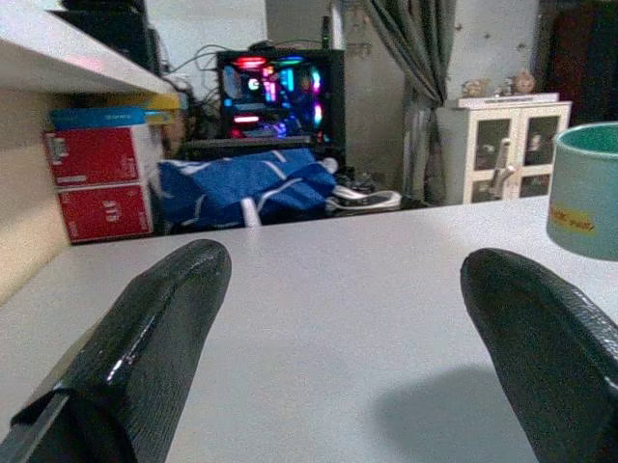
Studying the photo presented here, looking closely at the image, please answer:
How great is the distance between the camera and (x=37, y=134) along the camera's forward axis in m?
0.685

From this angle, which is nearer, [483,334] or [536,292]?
[536,292]

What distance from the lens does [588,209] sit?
291 millimetres

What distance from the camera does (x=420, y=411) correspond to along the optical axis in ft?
0.969

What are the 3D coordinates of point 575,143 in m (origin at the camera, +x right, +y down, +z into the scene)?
(0.222, -0.074, 0.330)

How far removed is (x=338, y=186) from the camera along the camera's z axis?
914 millimetres

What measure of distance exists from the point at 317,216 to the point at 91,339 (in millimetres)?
808

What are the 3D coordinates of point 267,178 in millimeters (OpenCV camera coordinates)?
(-90, -105, 799)

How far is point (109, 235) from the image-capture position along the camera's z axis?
0.769 m

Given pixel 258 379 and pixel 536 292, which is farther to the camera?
pixel 258 379

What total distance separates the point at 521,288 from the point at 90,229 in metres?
0.828

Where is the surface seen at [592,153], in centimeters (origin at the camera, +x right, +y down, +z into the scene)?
(20.0, -5.5, 27.9)

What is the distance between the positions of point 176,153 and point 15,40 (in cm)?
89.6

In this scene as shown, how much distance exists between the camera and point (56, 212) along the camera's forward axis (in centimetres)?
71.6

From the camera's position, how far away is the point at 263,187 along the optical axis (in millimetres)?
789

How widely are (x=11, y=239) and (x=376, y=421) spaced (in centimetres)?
56.6

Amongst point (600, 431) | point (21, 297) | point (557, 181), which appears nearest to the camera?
point (600, 431)

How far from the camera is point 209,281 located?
0.293 feet

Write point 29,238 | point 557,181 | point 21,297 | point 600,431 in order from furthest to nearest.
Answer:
point 29,238
point 21,297
point 557,181
point 600,431

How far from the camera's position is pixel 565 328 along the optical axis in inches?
2.58

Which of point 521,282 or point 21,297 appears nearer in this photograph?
point 521,282

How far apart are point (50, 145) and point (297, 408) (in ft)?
2.229

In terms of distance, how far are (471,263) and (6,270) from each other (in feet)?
2.103
